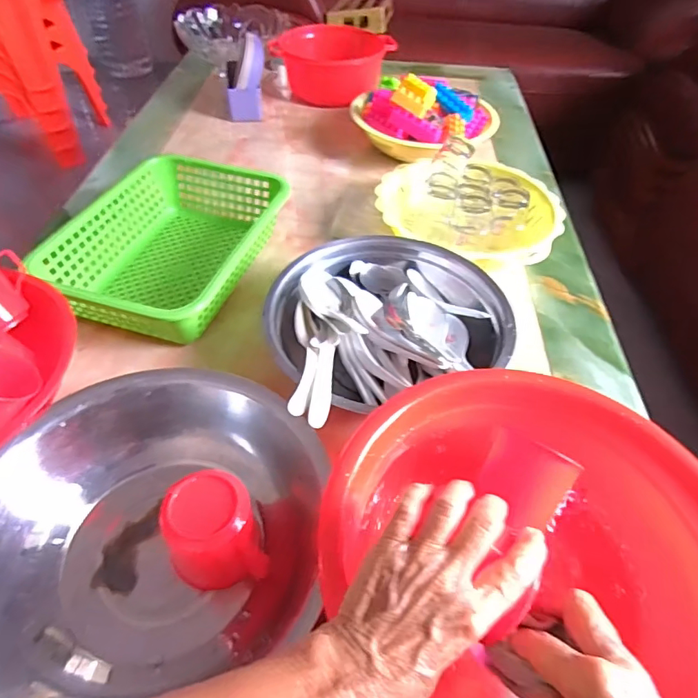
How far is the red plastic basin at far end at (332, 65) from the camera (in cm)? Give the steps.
Opposite edges: (271, 40), (396, 50)
True size ~ 26.1 cm
Size in the image = sqrt((396 - 271)**2 + (50 - 40)**2) = 125 px
Focal length ~ 500 px
Depth = focal length * true size / size in the image = 500 * 26.1 / 125 = 104.4 cm
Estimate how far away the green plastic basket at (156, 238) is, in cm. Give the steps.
Opposite edges: (25, 266), (289, 188)
True size ~ 35.1 cm
Size in the image = sqrt((289 - 25)**2 + (266 - 188)**2) = 275 px
Depth = focal length * true size / size in the image = 500 * 35.1 / 275 = 63.8 cm
